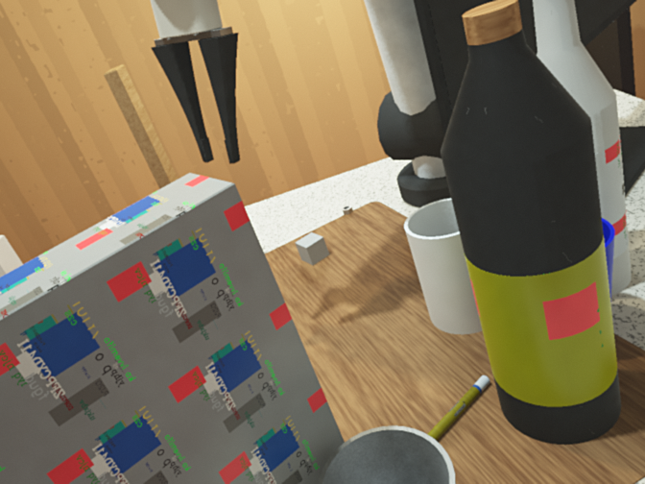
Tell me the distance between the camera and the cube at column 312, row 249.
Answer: about 76.5 cm
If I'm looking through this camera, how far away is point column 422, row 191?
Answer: about 80.1 cm
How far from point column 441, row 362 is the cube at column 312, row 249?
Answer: about 28.4 cm
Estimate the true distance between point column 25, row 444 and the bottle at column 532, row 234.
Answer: about 29.5 cm
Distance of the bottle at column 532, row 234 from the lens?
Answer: about 33.9 cm
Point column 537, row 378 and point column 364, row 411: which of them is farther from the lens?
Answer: point column 364, row 411
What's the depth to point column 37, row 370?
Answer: about 24.2 cm
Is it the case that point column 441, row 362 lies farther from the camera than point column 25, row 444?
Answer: yes
